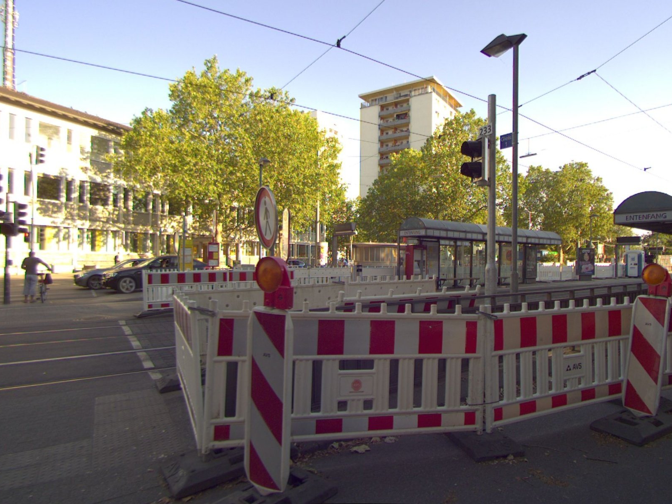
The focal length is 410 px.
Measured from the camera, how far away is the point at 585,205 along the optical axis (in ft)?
243

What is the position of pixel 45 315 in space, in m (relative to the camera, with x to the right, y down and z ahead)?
(-7.10, 1.51, 10.64)

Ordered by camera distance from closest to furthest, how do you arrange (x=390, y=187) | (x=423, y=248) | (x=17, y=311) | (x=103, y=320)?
1. (x=103, y=320)
2. (x=17, y=311)
3. (x=423, y=248)
4. (x=390, y=187)

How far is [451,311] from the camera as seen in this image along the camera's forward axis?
10.9 feet

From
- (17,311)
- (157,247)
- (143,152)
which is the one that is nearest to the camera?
(17,311)

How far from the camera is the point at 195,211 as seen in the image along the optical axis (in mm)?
36728

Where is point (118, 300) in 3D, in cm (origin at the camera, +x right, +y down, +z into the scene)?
(-720, 156, 1422)

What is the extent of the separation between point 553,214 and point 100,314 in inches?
2760

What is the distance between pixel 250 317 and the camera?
5213 mm

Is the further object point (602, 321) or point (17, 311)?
point (17, 311)

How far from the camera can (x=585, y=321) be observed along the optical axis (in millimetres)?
3815

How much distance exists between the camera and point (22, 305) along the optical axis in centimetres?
1295

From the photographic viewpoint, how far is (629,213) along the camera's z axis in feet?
34.7

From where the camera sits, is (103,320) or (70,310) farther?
(70,310)

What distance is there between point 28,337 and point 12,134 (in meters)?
30.5

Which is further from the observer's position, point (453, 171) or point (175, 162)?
point (453, 171)

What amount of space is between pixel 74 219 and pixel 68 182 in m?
2.87

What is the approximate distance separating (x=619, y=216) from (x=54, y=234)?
123 feet

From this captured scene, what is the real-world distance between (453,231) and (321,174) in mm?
23329

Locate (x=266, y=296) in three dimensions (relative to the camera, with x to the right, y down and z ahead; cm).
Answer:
(-39, 25, 241)

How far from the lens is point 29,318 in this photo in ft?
33.8

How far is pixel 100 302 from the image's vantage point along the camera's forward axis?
13637 millimetres

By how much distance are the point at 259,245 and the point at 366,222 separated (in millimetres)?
53499
